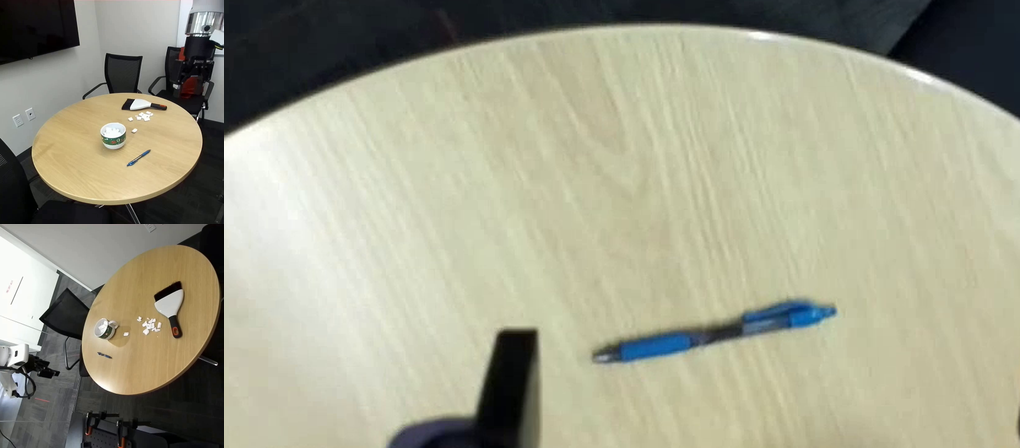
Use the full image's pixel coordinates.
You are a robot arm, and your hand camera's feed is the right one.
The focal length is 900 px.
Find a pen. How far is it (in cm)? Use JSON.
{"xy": [715, 334], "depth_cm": 49.9}
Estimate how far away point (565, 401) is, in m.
0.508
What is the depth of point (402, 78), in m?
0.433
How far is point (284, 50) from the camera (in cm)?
109.3
